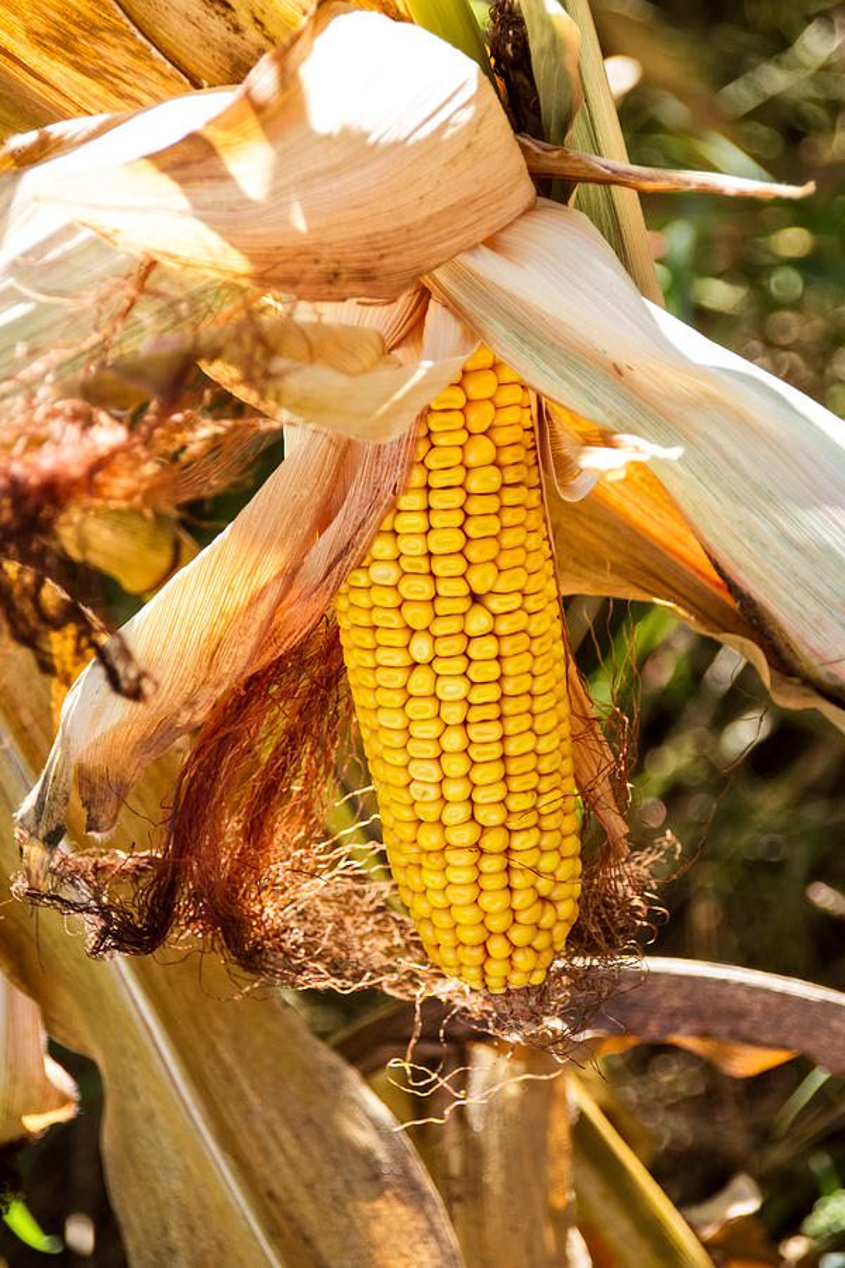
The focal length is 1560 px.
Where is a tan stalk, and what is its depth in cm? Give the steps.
Position in the image: (648, 176)
Edge pixels: (524, 157), (814, 190)
Apparent size = √((814 - 524)² + (190 - 157)²) = 292 px
Physical size ≈ 6.7 cm
Depth = focal length · physical size / apparent size = 1560 · 6.7 / 292 = 35.8 cm
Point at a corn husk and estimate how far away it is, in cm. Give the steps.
Position in the image: (231, 607)
Edge pixels: (33, 836), (468, 333)
Apparent size = √((468 - 33)² + (836 - 333)²) = 665 px
Physical size ≈ 17.5 cm
Depth = focal length · physical size / apparent size = 1560 · 17.5 / 665 = 41.1 cm
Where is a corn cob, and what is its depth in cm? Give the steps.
Position in the image: (472, 691)
Edge pixels: (466, 364), (489, 989)
Apparent size = √((489 - 466)² + (989 - 364)²) = 625 px
Physical size ≈ 16.4 cm
Depth = focal length · physical size / apparent size = 1560 · 16.4 / 625 = 40.9 cm
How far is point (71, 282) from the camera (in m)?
0.36
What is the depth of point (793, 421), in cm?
35.9
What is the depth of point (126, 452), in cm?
33.8
